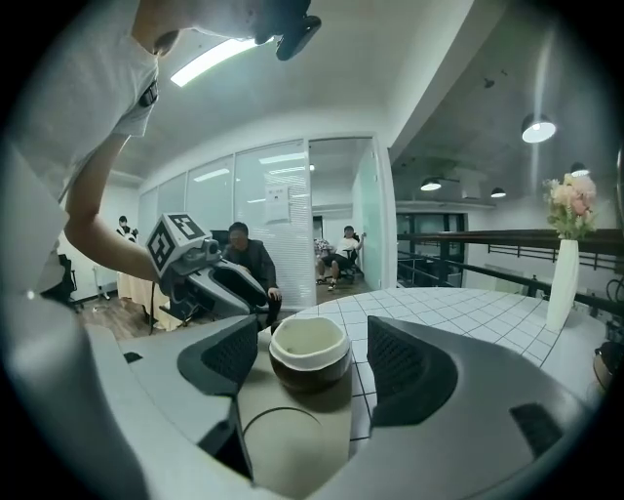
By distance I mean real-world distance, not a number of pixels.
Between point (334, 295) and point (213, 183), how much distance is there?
2.678 m

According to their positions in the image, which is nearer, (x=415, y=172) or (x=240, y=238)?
(x=240, y=238)

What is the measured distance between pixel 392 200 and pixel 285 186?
135.2 cm

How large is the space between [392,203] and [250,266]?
175.7 cm

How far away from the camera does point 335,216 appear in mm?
4021

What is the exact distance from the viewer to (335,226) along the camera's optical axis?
4.044 metres

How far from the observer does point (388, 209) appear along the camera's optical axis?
1.609 metres

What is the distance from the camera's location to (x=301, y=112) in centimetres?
163.9

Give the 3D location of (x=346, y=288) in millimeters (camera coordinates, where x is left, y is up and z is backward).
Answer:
(-633, -820, -2631)

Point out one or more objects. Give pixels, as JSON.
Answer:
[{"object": "cup", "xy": [309, 352]}, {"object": "white vase", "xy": [558, 283]}]

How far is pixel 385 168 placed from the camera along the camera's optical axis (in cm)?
158.1

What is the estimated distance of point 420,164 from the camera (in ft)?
10.210

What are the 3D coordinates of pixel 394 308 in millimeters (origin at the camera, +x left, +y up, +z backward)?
(-246, -191, -386)

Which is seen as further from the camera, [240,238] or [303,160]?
[303,160]

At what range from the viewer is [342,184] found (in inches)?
146.84

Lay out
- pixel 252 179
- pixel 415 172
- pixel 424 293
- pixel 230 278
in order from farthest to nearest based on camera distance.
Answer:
pixel 415 172 → pixel 252 179 → pixel 424 293 → pixel 230 278

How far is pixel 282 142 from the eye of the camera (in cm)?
171.0

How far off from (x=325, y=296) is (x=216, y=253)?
2.329 meters
